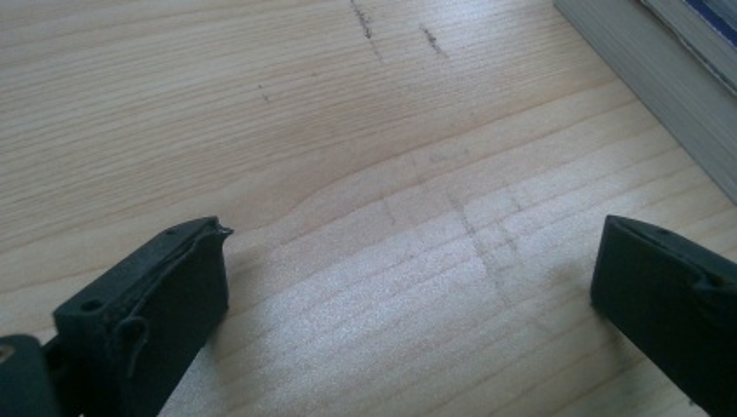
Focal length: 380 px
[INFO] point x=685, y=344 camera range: 6.5 centimetres
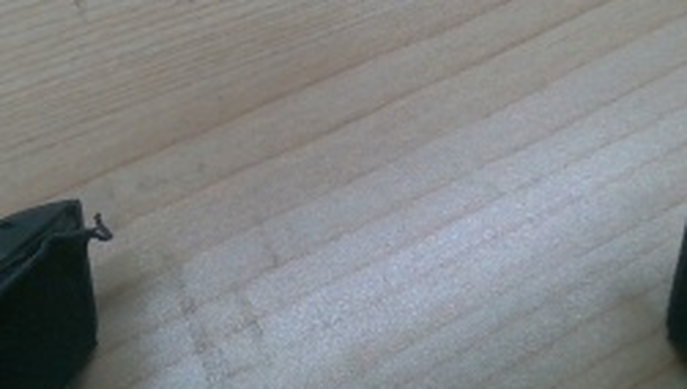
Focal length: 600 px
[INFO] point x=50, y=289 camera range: 7.4 centimetres
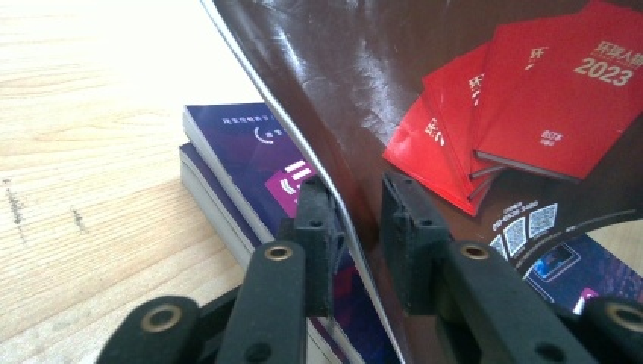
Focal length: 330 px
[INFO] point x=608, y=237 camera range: 28.1 centimetres
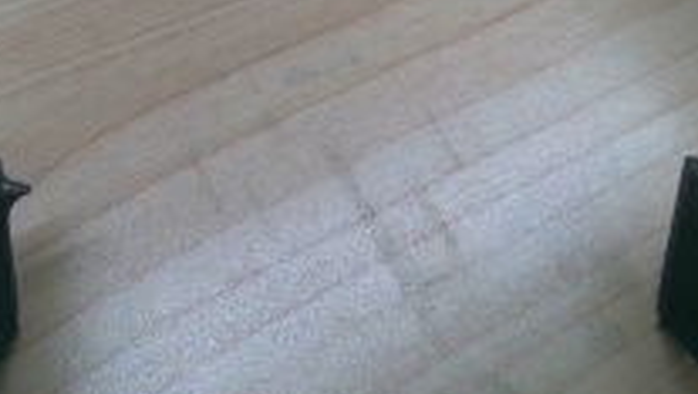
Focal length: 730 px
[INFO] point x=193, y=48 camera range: 11.7 centimetres
